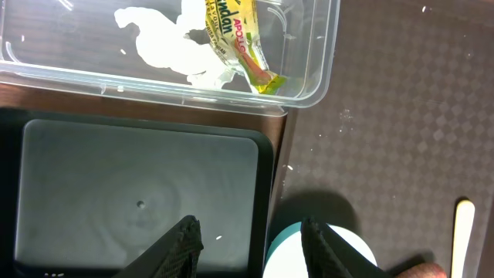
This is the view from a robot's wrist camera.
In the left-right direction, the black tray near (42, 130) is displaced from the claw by 21.6 cm to the left.
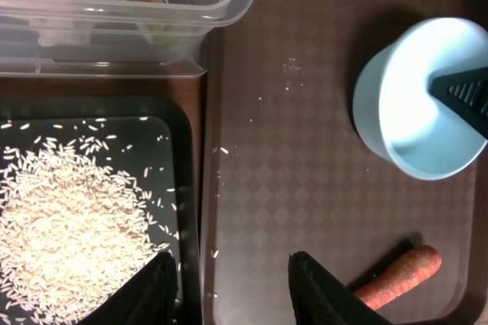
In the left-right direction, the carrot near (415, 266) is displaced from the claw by 16.4 cm to the right.
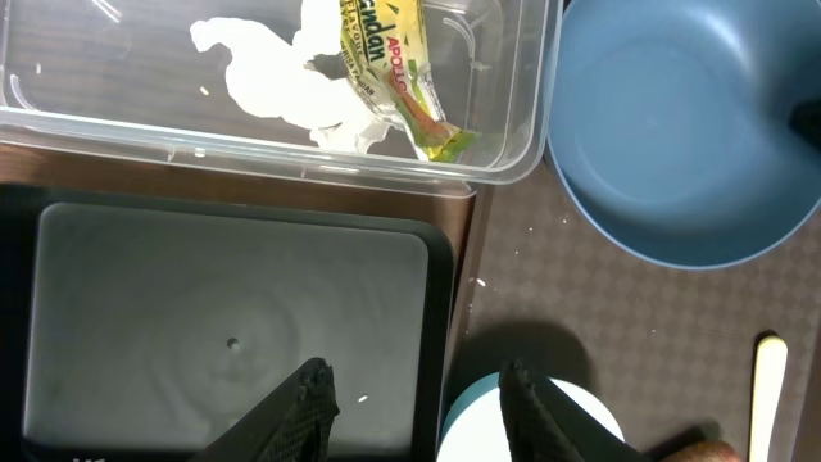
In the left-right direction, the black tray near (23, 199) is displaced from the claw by 22.7 cm to the left.
